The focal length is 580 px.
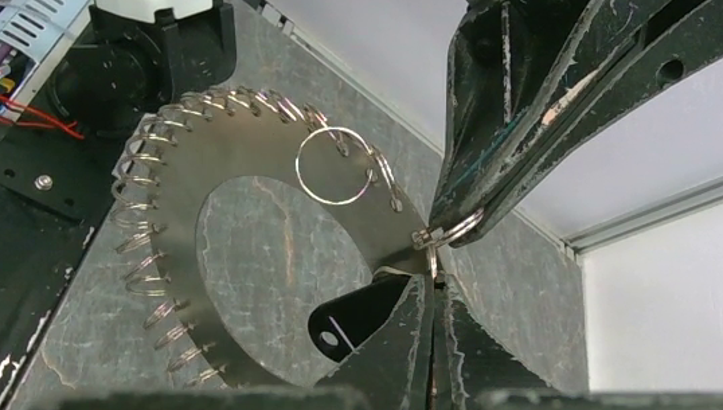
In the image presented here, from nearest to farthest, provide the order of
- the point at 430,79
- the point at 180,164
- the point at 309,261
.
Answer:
1. the point at 180,164
2. the point at 309,261
3. the point at 430,79

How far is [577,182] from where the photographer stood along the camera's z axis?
911 millimetres

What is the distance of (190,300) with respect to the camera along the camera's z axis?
214 mm

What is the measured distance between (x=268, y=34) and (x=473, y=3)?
50.5cm

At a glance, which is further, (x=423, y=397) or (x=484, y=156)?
(x=484, y=156)

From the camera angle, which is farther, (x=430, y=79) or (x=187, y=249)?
(x=430, y=79)

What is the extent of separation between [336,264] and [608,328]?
0.54 metres

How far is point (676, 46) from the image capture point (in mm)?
156

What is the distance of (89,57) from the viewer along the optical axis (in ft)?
1.34

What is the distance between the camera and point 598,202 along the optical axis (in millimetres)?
940

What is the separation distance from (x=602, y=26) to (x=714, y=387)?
2.520ft

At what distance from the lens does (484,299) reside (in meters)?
0.75

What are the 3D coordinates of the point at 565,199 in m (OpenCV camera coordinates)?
(0.347, -0.009, 0.952)

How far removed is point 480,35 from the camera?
0.644 feet

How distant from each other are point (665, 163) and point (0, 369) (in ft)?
2.76

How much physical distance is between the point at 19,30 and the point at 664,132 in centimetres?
76.4

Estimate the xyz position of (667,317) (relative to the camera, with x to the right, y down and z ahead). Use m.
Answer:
(0.467, 0.173, 0.829)

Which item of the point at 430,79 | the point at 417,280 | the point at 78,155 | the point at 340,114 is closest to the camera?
the point at 417,280

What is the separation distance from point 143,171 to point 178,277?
38 mm

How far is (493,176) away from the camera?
0.16 m

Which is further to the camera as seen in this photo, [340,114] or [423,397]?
[340,114]

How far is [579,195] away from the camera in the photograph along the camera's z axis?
0.94 metres

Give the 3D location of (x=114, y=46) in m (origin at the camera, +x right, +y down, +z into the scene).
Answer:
(-0.154, -0.100, 0.395)
